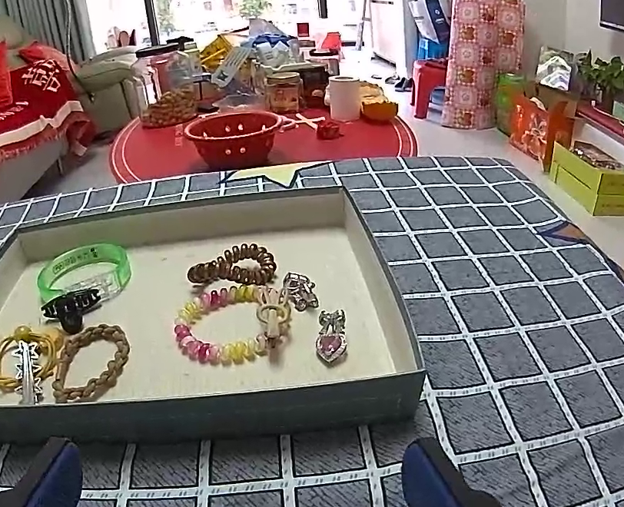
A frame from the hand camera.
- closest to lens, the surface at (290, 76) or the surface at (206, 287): the surface at (206, 287)
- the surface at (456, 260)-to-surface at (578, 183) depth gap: 137 cm
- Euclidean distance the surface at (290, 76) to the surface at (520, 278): 97 cm
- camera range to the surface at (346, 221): 39 cm
